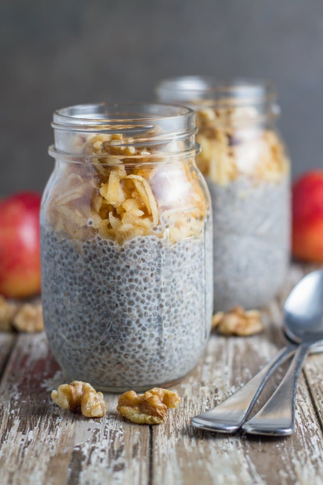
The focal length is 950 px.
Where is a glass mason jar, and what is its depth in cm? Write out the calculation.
Position in the image: (126, 245)
Edge pixels: (124, 106), (130, 387)
Size in pixels = sqrt((130 - 124)^2 + (387 - 106)^2) = 281 px
Actual size: about 13.1 cm
Distance from the camera = focal length * actual size / size in pixels = 950 * 13.1 / 281 = 44.3 cm
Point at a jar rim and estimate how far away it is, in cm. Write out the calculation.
Position in the image: (128, 130)
Edge pixels: (55, 130), (196, 130)
Size in pixels = 196 - 55 = 141 px
Actual size: about 6.6 cm
Distance from the camera = focal length * actual size / size in pixels = 950 * 6.6 / 141 = 44.5 cm
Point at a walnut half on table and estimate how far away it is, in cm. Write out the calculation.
Position in the image: (147, 405)
Edge pixels: (116, 410), (180, 401)
Size in pixels = sqrt((180 - 116)^2 + (410 - 401)^2) = 65 px
Actual size: about 2.9 cm
Distance from the camera = focal length * actual size / size in pixels = 950 * 2.9 / 65 = 42.4 cm
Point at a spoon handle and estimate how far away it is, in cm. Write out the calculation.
Position in the image: (240, 400)
Edge pixels: (207, 429), (295, 346)
Size in pixels = sqrt((295 - 207)^2 + (429 - 346)^2) = 121 px
Actual size: about 5.4 cm
Distance from the camera = focal length * actual size / size in pixels = 950 * 5.4 / 121 = 42.4 cm
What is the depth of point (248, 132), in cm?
54.4
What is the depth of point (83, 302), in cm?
44.4
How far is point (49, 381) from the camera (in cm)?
47.7
